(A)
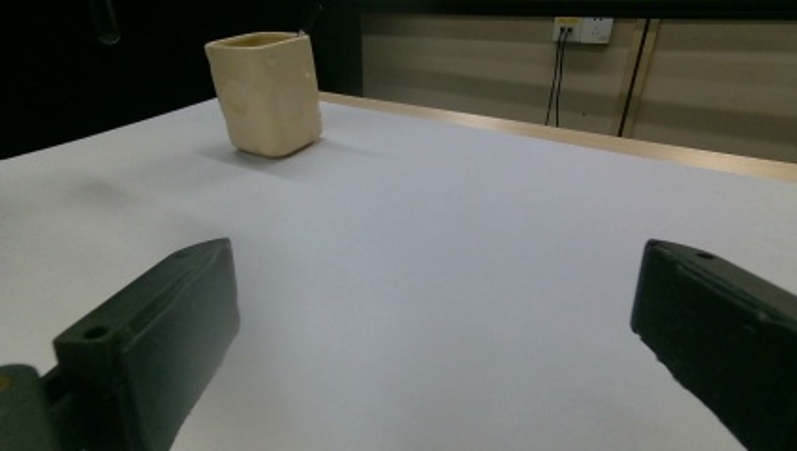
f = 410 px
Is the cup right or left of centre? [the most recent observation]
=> Left.
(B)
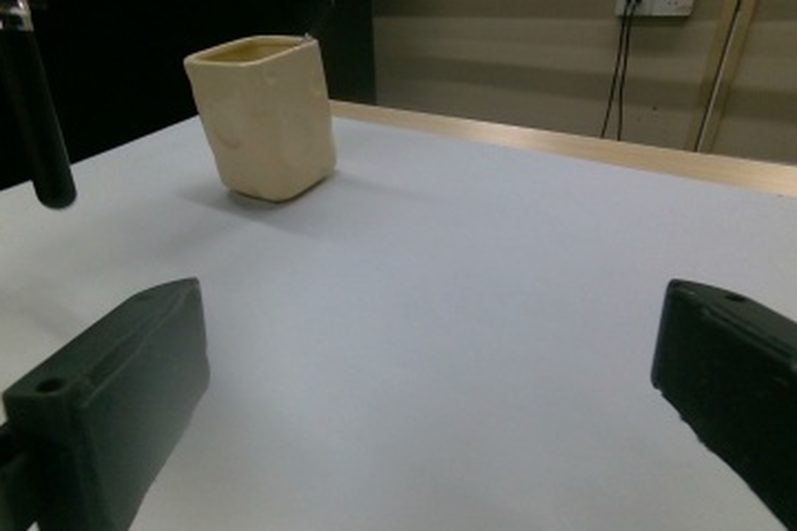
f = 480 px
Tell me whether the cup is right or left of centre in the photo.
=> Left.
